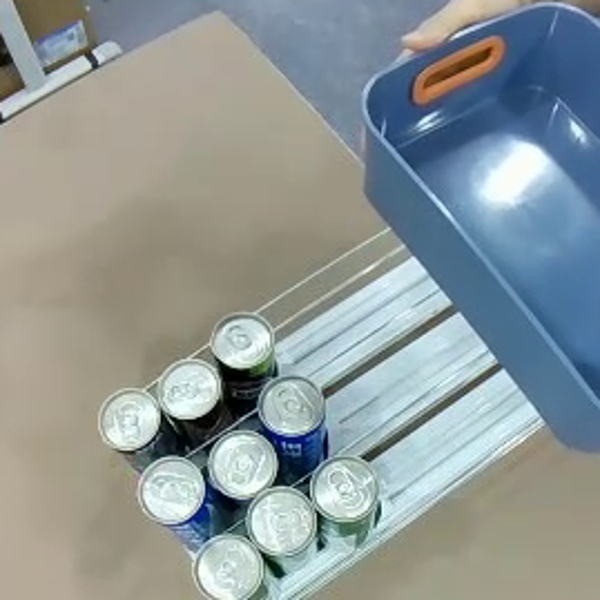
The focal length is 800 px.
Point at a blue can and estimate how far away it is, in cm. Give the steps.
Position in the image: (291, 400)
Edge pixels: (268, 438), (324, 416)
Apparent span = √((324 - 268)² + (438 - 416)²) = 60 px
Physical span ≈ 4.6 cm
Depth = focal length · physical span / apparent span = 800 · 4.6 / 60 = 61.3 cm
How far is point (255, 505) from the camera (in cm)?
58.6
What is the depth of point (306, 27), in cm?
200.9
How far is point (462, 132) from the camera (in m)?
0.58
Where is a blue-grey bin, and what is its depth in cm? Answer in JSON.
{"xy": [587, 226], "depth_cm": 57.1}
